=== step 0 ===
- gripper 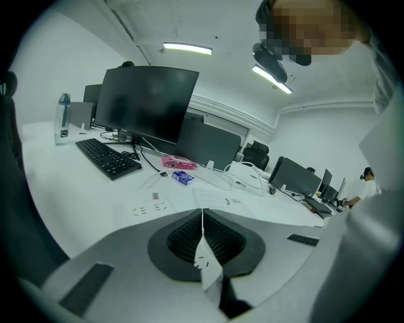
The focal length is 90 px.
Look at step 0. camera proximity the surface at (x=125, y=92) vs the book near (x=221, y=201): The book near (x=221, y=201)
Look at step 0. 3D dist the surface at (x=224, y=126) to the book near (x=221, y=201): 371 centimetres
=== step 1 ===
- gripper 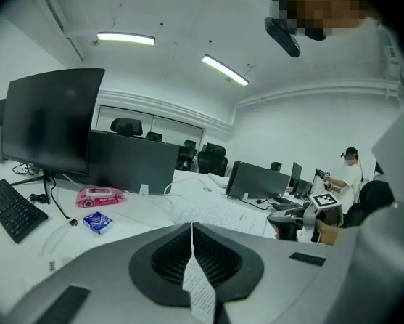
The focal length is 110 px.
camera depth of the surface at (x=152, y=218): 33 centimetres
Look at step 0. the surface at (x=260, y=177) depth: 82 centimetres
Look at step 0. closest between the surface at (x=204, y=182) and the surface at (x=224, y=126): The surface at (x=204, y=182)
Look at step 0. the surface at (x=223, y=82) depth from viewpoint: 259 centimetres
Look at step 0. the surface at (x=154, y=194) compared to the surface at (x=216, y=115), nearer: The surface at (x=154, y=194)
